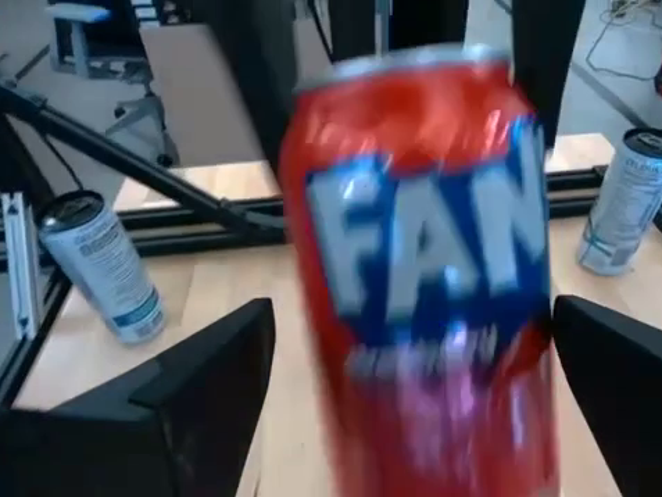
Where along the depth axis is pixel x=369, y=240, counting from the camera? 88 millimetres
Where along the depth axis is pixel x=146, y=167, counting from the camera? 483 millimetres
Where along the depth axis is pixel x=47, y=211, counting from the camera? 385 millimetres
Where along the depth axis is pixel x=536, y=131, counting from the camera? 90 millimetres
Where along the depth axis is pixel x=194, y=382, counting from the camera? 69 millimetres
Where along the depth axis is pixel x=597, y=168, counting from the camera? 584 millimetres
